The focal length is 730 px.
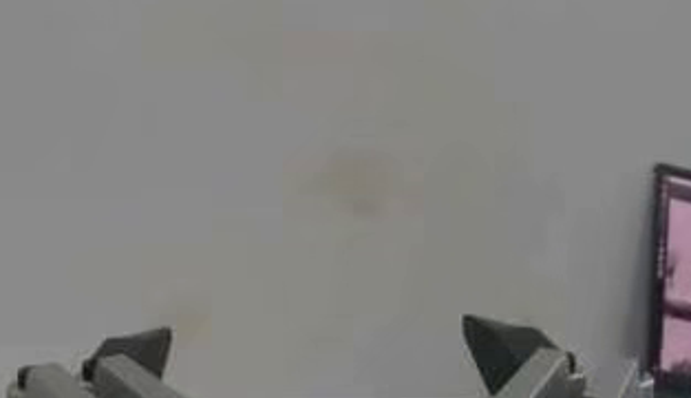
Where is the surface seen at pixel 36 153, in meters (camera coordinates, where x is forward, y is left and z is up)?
(0.690, 0.304, 0.044)

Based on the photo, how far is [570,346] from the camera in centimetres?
82.2

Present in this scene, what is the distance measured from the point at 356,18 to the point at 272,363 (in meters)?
0.367

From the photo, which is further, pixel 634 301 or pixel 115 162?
pixel 634 301

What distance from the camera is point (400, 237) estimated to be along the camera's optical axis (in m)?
0.777

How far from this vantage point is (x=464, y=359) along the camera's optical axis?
794 millimetres

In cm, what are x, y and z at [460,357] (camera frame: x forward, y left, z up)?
(79.3, -12.0, -16.7)

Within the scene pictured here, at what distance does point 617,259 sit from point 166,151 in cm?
50.8

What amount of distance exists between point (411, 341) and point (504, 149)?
0.753 ft

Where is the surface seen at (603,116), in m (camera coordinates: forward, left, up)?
(0.834, -0.287, 0.093)

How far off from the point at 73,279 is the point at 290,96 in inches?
11.15

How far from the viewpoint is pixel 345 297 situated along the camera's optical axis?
30.03 inches

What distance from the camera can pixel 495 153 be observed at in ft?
2.633

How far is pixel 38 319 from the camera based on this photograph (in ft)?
2.259

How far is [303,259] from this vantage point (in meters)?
0.752

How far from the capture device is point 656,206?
84.0cm

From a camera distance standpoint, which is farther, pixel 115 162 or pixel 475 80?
pixel 475 80

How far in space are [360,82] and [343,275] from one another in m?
0.201

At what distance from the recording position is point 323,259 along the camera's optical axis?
757 mm

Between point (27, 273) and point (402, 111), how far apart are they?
0.414 metres
